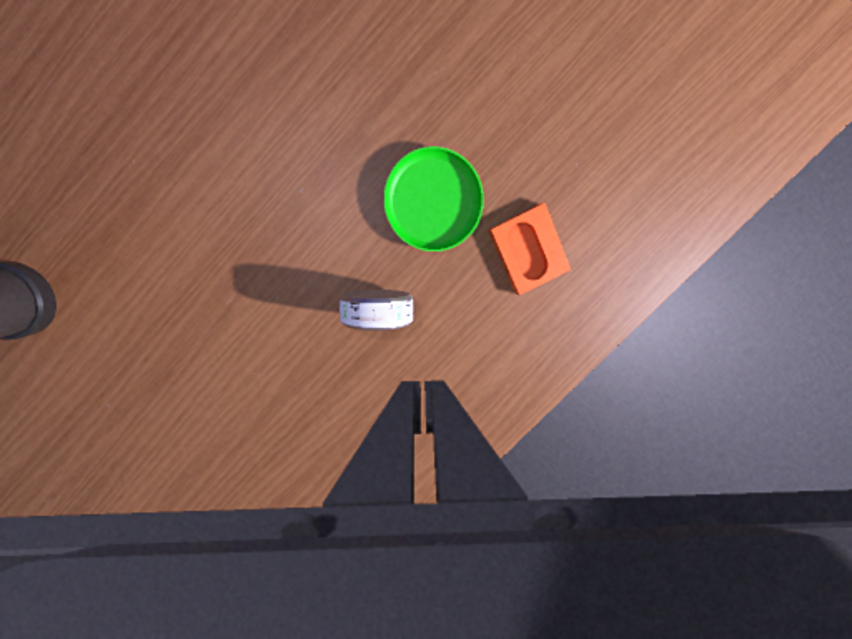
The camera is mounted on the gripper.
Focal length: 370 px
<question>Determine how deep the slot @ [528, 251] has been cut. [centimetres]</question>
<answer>Around 1.2 centimeters</answer>
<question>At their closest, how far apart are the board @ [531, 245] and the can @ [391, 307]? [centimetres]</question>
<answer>Around 12.6 centimeters</answer>
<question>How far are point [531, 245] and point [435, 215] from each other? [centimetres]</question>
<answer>Around 13.1 centimeters</answer>
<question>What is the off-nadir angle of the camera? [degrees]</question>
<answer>Around 13 degrees</answer>
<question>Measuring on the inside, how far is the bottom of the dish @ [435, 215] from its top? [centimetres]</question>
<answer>Around 1.4 centimeters</answer>
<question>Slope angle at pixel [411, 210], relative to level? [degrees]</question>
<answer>Around 0 degrees</answer>
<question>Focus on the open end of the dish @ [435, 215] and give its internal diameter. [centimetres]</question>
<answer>Around 11.5 centimeters</answer>
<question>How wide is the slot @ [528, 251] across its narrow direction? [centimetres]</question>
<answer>Around 3.7 centimeters</answer>
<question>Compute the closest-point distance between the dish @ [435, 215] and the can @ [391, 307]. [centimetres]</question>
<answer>Around 5.5 centimeters</answer>
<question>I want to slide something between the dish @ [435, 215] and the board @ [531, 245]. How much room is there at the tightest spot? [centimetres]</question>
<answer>Around 1.9 centimeters</answer>
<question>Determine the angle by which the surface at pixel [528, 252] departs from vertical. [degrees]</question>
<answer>Around 89 degrees</answer>
